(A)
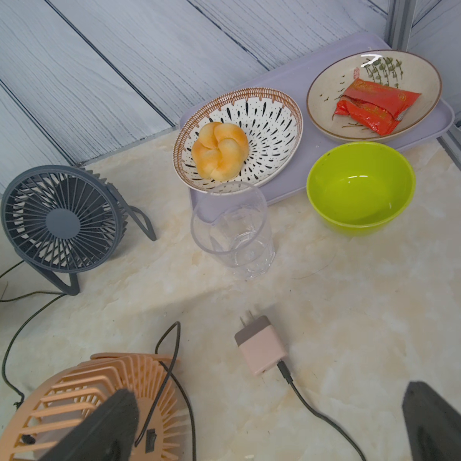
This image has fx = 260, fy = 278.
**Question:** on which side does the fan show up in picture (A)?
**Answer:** left

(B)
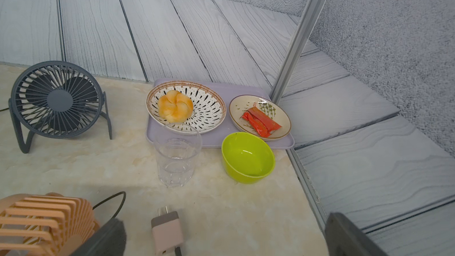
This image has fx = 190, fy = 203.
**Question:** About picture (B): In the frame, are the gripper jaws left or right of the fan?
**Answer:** right

